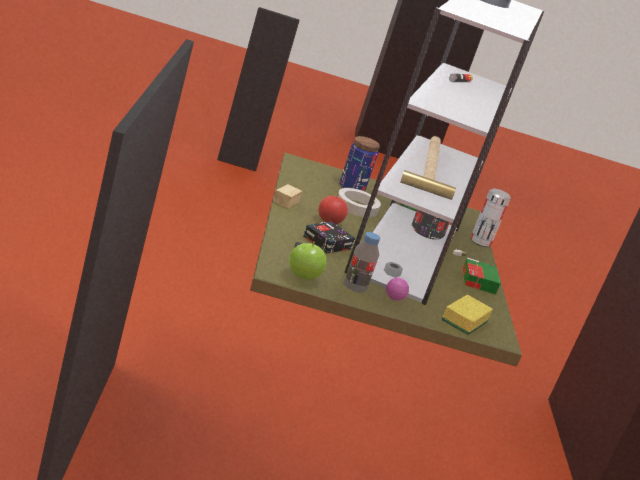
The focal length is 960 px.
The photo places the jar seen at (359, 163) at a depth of 2.31 meters.
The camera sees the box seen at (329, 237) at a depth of 1.99 meters.
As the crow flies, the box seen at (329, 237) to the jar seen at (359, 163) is 0.37 meters.
